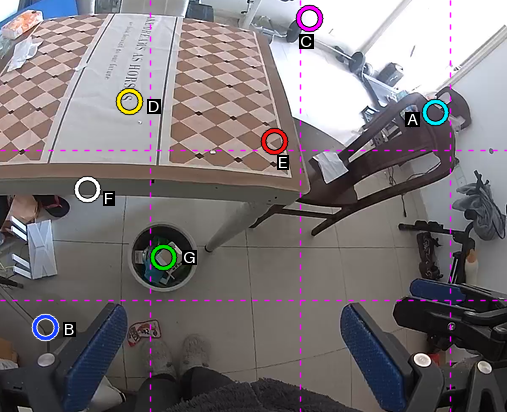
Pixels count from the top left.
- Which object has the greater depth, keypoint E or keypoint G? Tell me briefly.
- The more distant is keypoint G.
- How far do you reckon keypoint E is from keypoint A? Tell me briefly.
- My estimate is 77.7 centimetres.
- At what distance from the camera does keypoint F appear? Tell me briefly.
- Its depth is about 41.9 centimetres.
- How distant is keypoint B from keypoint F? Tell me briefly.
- Straight line: 85.4 centimetres.
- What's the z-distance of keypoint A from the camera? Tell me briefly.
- It's 83.7 centimetres away.
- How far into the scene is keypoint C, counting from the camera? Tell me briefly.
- Maybe 229.3 centimetres.
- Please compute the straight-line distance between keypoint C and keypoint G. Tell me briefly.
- 287.9 centimetres
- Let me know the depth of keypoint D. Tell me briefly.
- About 50.5 centimetres from the camera.
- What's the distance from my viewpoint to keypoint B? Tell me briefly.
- I'd estimate 74.5 centimetres.
